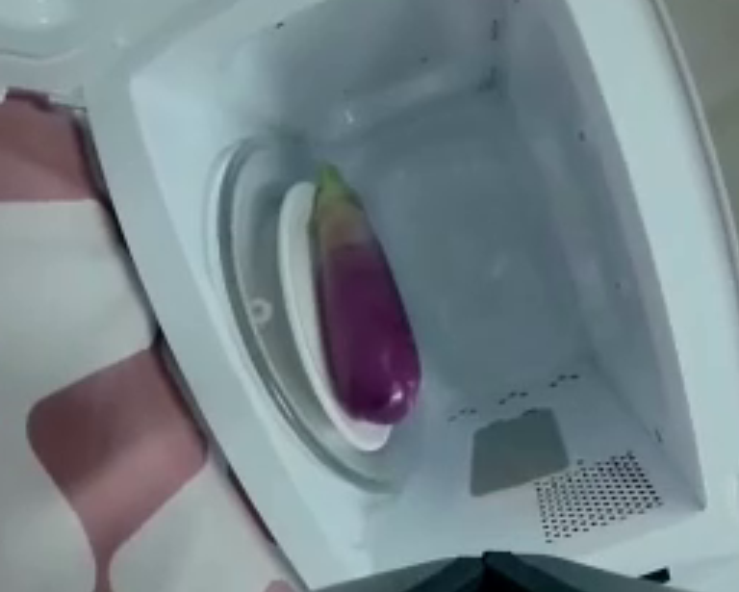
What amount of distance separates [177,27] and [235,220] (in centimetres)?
9.3

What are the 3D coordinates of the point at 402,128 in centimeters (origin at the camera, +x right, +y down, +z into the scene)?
(2.7, -15.8, 40.1)

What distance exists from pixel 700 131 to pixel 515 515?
208mm

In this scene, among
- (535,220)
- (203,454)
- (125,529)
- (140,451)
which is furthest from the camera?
(535,220)

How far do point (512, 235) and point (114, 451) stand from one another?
0.350 m

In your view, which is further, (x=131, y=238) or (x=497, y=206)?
(x=497, y=206)

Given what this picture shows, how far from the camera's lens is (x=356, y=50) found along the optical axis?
0.278 meters

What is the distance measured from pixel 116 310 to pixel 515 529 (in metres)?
0.225

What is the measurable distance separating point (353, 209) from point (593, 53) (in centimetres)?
17.2

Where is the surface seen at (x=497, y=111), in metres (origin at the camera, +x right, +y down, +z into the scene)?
(0.112, -0.173, 0.375)

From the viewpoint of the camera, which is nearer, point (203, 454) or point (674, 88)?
point (674, 88)

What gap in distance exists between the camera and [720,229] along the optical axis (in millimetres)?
130

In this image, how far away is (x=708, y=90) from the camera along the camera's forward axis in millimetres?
2527

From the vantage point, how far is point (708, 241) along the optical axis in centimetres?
13.2

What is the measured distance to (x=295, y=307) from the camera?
0.229m

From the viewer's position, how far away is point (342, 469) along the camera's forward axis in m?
0.224

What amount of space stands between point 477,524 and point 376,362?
108 millimetres

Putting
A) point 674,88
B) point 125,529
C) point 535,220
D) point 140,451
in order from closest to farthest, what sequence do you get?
point 674,88 → point 125,529 → point 140,451 → point 535,220

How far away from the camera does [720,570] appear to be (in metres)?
0.145

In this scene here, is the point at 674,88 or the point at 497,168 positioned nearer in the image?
the point at 674,88

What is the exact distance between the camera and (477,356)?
0.415m

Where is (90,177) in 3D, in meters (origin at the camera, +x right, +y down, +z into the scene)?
(-0.140, -0.059, 0.207)

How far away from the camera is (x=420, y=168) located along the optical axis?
40.5 centimetres
